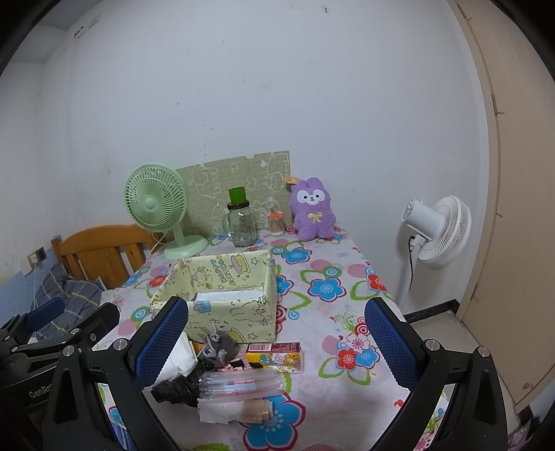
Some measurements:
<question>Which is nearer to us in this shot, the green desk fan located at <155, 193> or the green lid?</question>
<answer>The green desk fan</answer>
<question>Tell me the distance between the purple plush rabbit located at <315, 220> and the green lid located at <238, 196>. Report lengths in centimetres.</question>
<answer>About 24.8 centimetres</answer>
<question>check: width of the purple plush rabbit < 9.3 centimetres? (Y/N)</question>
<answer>N</answer>
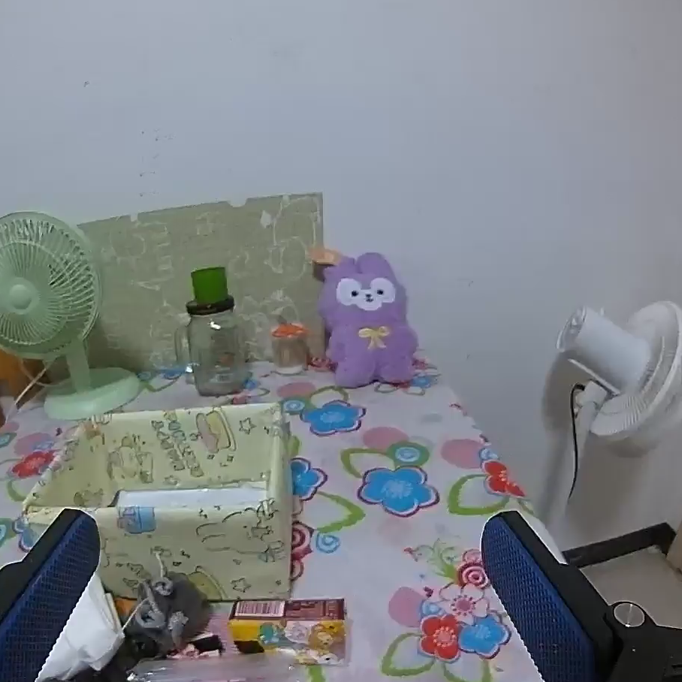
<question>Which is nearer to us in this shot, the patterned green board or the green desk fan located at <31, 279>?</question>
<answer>The green desk fan</answer>
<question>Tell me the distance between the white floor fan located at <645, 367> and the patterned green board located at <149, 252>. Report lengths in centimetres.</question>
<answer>About 86.9 centimetres</answer>
